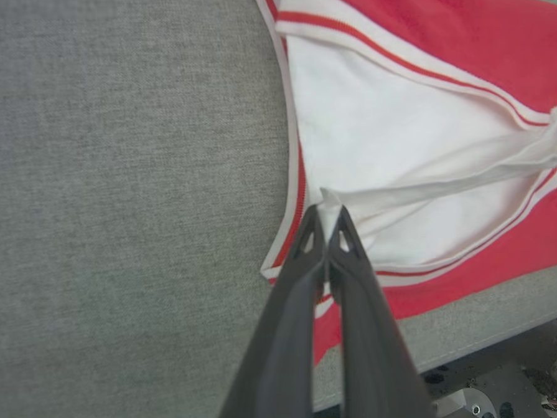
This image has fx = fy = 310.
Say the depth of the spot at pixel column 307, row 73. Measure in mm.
About 132 millimeters.

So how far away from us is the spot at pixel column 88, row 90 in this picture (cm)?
About 13 centimeters.

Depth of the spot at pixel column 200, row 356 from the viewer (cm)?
About 14 centimeters.

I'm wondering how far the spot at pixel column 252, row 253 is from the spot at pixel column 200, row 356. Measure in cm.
About 5 centimeters.

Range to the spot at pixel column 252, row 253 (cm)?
About 14 centimeters.

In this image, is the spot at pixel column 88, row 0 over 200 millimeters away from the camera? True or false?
False.

